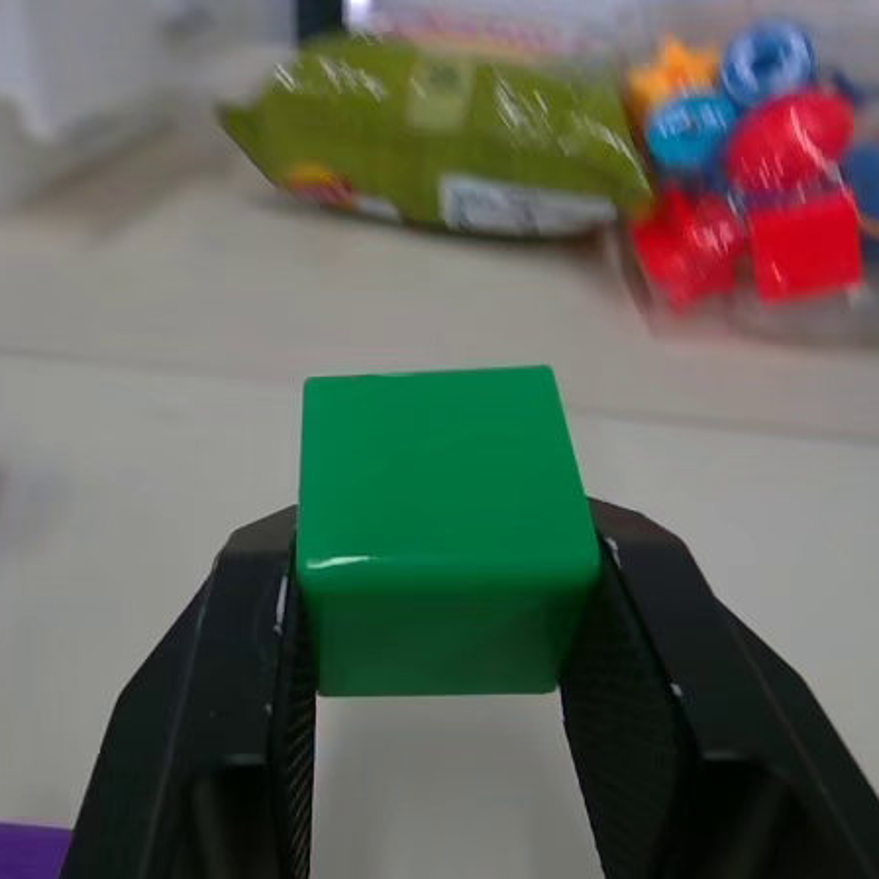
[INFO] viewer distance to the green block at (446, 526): 7 cm
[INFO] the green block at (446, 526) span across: 3 cm
